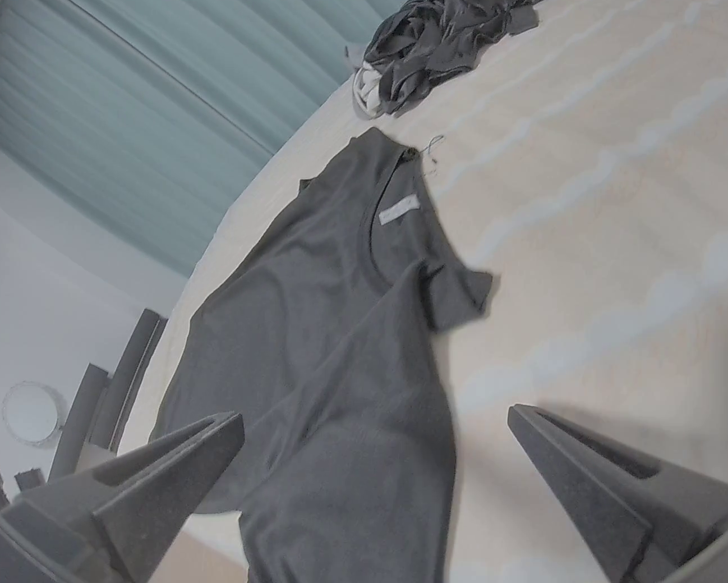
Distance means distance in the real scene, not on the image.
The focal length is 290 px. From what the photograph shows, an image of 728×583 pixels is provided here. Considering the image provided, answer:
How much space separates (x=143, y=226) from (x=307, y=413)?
2656 millimetres

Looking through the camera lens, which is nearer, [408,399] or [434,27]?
[408,399]

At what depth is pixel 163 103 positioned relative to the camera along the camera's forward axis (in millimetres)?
1331

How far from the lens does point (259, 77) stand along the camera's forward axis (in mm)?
1286

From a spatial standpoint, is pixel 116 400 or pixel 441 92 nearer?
pixel 441 92

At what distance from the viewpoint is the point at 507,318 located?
127mm

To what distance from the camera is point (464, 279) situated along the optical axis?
15.1cm

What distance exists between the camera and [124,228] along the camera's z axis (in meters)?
2.034

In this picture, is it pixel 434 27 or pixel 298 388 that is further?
pixel 434 27

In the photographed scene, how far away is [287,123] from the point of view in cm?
150.3

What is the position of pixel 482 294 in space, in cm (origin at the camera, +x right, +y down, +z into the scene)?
(6.0, 0.2, 14.0)

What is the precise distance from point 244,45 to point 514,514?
185.7cm

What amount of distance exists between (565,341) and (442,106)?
28.5 cm

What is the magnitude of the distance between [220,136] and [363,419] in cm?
194.1

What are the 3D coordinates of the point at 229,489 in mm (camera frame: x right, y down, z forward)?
(-119, 177, 218)

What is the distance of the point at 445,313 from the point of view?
0.148m

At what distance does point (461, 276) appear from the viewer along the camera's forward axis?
15.2 centimetres

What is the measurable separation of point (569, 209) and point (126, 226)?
2.902 meters

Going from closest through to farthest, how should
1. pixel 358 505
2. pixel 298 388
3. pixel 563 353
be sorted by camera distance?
pixel 563 353 → pixel 358 505 → pixel 298 388

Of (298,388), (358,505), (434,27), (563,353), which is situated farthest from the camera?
(434,27)

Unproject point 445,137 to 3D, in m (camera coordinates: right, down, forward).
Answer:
(0.076, -0.143, 0.242)

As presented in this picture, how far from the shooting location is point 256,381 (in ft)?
0.889

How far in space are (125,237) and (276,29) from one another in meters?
2.147
